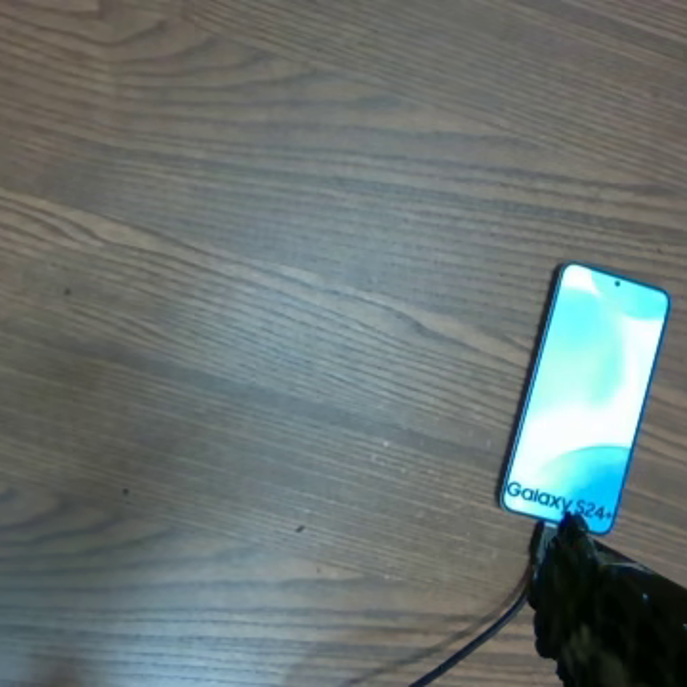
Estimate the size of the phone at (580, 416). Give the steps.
Actual size ~ 15.6 cm
Edge pixels: (554, 520), (617, 275)
Size in pixels = sqrt((617 - 554)**2 + (520 - 275)**2) = 253 px
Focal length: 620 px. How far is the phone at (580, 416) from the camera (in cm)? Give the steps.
Distance from the camera = focal length * actual size / size in pixels = 620 * 15.6 / 253 = 38.2 cm
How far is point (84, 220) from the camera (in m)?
0.355
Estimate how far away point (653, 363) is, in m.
0.384
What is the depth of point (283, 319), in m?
0.367
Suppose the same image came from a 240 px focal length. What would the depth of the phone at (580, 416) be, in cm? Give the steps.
Distance from the camera = focal length * actual size / size in pixels = 240 * 15.6 / 253 = 14.8 cm
